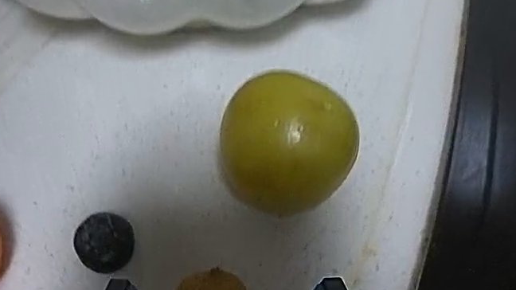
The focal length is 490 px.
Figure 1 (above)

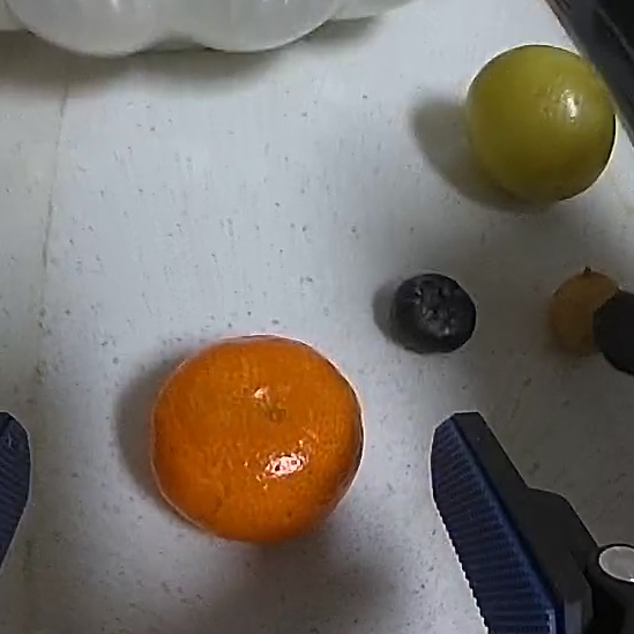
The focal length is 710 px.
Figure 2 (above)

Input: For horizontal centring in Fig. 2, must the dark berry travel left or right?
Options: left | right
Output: left
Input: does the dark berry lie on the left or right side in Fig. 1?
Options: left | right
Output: left
